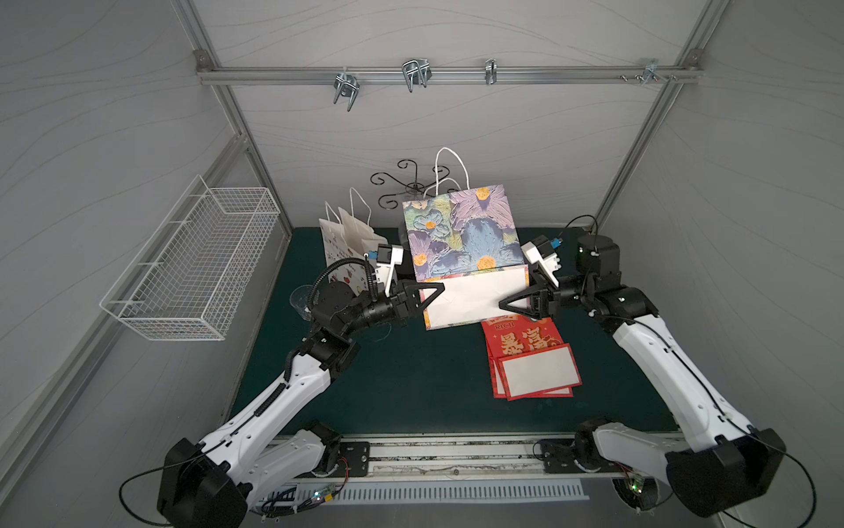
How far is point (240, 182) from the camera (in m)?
0.974
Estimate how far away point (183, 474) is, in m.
0.411
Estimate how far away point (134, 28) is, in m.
0.755
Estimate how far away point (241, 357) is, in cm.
96.1
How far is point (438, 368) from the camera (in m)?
0.891
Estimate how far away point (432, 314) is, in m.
0.623
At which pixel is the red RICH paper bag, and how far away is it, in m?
(496, 370), 0.874 m
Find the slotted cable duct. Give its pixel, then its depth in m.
(307, 492), 0.712 m
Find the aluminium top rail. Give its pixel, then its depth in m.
(437, 74), 0.801 m
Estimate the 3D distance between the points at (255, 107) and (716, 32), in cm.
118.0
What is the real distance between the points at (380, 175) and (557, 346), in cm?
69.0
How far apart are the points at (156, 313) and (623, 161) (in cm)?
130.4
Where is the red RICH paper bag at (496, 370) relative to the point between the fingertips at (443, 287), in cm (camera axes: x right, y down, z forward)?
15.5, 24.6, 25.5
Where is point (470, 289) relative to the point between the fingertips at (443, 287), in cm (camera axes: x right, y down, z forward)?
5.0, 0.2, -0.3
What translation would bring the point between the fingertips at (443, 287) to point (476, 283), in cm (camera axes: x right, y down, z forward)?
6.2, -0.9, -0.7
